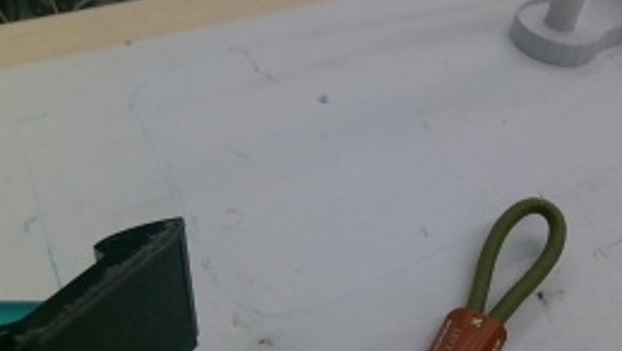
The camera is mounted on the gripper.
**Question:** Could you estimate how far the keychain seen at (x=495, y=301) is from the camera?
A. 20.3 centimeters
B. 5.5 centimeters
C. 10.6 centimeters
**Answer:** A

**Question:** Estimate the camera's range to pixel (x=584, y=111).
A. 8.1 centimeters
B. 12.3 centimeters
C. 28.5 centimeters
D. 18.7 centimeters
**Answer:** C

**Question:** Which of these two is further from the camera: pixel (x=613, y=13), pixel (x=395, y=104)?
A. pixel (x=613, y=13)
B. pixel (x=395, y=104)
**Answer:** A

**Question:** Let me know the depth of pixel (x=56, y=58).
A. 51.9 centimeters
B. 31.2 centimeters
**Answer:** B

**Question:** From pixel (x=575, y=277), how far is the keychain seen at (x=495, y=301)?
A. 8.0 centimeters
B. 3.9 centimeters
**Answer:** B

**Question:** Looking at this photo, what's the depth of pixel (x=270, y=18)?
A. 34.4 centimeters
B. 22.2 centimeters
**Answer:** A

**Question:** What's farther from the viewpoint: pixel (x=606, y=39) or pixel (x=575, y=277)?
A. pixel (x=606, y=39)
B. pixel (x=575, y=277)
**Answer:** A

